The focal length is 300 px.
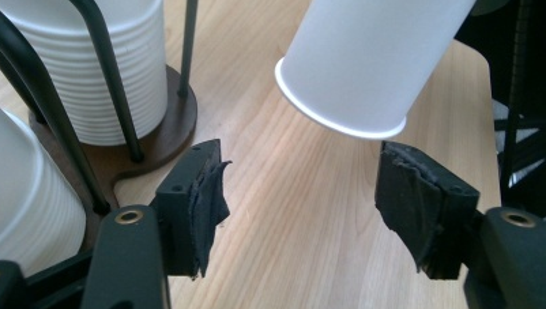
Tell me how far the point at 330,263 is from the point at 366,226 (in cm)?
4.4

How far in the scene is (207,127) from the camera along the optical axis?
23.0 centimetres

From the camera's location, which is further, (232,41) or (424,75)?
(232,41)

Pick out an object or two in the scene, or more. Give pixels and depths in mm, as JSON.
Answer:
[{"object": "cup rack", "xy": [136, 154], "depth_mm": 183}, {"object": "paper cup", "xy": [377, 59], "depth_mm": 119}]

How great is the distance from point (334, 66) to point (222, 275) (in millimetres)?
134

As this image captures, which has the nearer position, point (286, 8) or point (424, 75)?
point (424, 75)

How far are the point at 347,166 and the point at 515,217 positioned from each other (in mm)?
182

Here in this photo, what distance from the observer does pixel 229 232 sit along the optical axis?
0.19 metres

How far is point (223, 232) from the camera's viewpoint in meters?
0.19

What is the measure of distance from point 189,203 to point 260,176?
15.1cm

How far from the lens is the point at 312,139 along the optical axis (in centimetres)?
25.2

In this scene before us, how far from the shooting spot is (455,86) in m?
0.36

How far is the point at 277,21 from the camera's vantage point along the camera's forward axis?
0.33 metres

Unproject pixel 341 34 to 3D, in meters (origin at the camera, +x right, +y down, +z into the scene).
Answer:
(0.027, -0.048, 0.119)

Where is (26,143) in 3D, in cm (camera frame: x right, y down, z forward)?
(-9.2, -0.4, 10.8)

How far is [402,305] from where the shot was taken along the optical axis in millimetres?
197

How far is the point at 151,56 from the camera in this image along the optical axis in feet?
0.52
